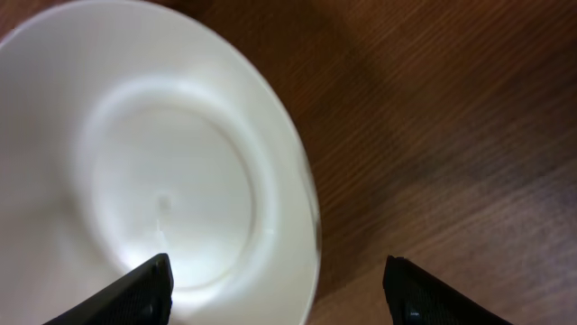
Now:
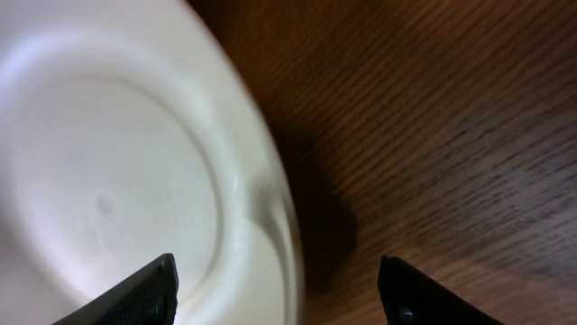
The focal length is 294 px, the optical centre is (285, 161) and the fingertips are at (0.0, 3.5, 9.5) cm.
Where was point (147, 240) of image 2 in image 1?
[193, 234]
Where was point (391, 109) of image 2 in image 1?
[376, 134]
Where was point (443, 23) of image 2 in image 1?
[408, 79]
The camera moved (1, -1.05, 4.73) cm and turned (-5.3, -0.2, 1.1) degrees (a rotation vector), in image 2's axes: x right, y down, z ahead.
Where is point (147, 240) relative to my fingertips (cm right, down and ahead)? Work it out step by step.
In image 1: (193, 234)
Lens distortion: small
Without the rotation = (193, 234) rotated by (5.3, 0.2, -1.1) degrees = (197, 207)
Disparity in x = 197 - 147 = 50 px
Pixels from centre = 197 - 285 = -88 px
Depth = (focal length * move right - pixels from centre * move ahead) / disparity = (294 * 1 - (-88) * 4.73) / 50 = (294 - (-416.24)) / 50 = 710.24 / 50 = 14.2 cm
Right of the camera ≈ -6.8 cm
Down from the camera ≈ 3.9 cm
From the fingertips = (right, down, depth) - fingertips = (-6.8, 3.9, 14.2) - (0.0, 3.5, 9.5) = (-6.8, 0.4, 4.7) cm
Between the fingers? no
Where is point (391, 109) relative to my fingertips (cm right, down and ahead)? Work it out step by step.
In image 1: (376, 134)
Lens distortion: small, but the point shifts too little to triangulate reliably
Depth by eye ≈ 10.2 cm
Right of the camera = (x - centre x) * depth / focal length = (391 - 285) * 10.2 / 294 = 3.7 cm
Down from the camera = (y - centre y) * depth / focal length = (109 - 161) * 10.2 / 294 = -1.8 cm
From the fingertips = (right, down, depth) - fingertips = (3.7, -1.8, 10.2) - (0.0, 3.5, 9.5) = (3.7, -5.3, 0.7) cm
Between the fingers? no
